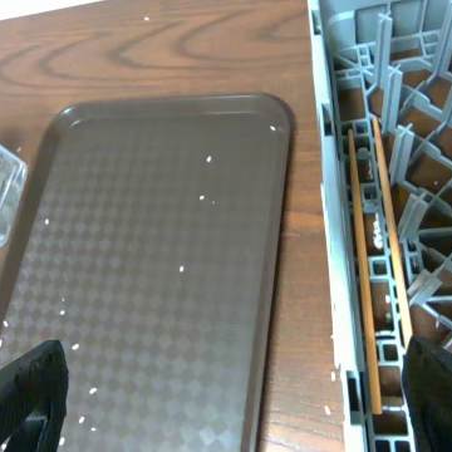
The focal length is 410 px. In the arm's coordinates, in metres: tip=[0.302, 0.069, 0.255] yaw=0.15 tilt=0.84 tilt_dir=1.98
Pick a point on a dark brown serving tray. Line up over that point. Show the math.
Dark brown serving tray: pixel (137, 281)
Going straight down, the gripper lands at: (326, 382)
Offset right in the picture: about -0.176 m
Offset up in the picture: about 0.091 m
Picture right, in the arm's axes = (cos(yaw), sin(yaw)) = (cos(0.15), sin(0.15)) = (0.989, 0.149)
Picture up, in the arm's axes = (-sin(yaw), cos(yaw)) = (-0.149, 0.989)
Move = offset right * picture right + offset up * picture up = -0.176 * (0.989, 0.149) + 0.091 * (-0.149, 0.989) = (-0.188, 0.064) m
Goal = tip + move = (0.302, 0.069) + (-0.188, 0.064) = (0.114, 0.133) m
Distance to move = sqrt((-0.188)^2 + 0.064^2) = 0.199 m
Lined up already (within 0.02 m)? 0.199 >= 0.02, so no
